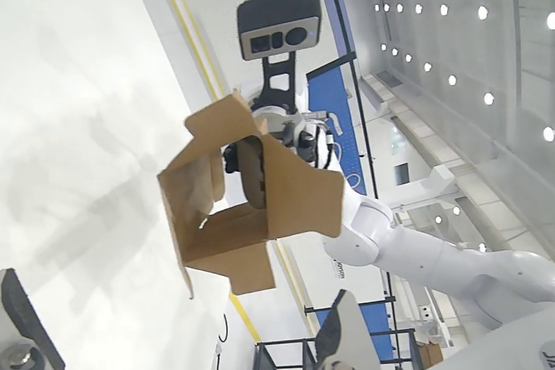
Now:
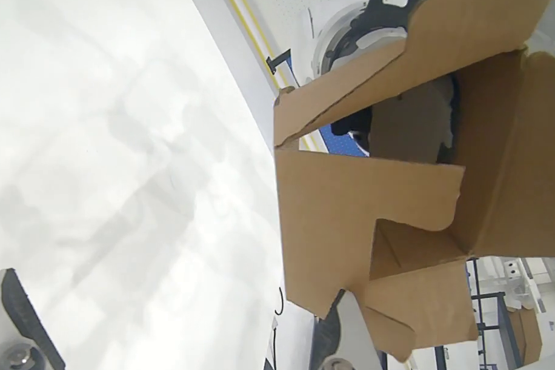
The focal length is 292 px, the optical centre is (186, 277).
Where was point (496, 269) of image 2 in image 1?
[413, 313]
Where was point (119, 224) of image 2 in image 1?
[94, 220]
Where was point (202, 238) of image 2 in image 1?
[161, 245]
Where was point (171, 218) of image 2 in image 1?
[136, 224]
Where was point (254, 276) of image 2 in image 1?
[204, 286]
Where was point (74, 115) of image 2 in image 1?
[64, 124]
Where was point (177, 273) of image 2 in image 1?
[139, 271]
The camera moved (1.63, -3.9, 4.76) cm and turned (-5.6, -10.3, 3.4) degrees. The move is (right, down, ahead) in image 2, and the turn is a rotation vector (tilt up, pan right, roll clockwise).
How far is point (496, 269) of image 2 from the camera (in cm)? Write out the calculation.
Match in image 1: (413, 313)
Lens distortion: too large to triangulate
Estimated depth ~ 326.4 cm
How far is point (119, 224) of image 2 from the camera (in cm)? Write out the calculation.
Match in image 1: (94, 220)
Lens distortion: small
Corrected for the turn = (94, 220) rotated by (5.6, 10.3, -3.4) degrees = (144, 197)
Disparity in y = 197 - 224 = -27 px
Pixels from centre = 197 - 277 = -80 px
Depth = (focal length * move down - pixels from centre * move ahead) / disparity = (292 * (-3.9) - (-80) * 4.76) / (-27) = (-1138.8 - (-380.8)) / (-27) = -758 / (-27) = 28.1 cm
